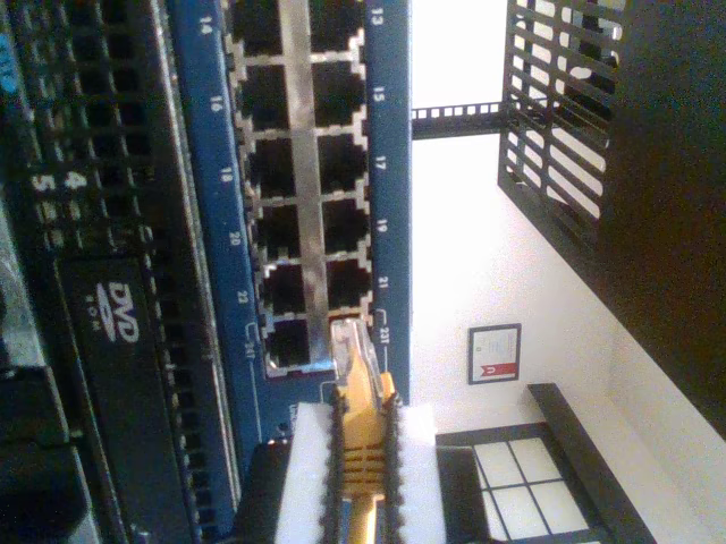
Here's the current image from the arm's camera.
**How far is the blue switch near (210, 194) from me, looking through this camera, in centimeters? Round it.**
14 centimeters

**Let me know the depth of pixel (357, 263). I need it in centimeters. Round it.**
16 centimeters

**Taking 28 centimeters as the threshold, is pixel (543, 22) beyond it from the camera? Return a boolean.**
true

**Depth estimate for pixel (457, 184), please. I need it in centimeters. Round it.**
443 centimeters

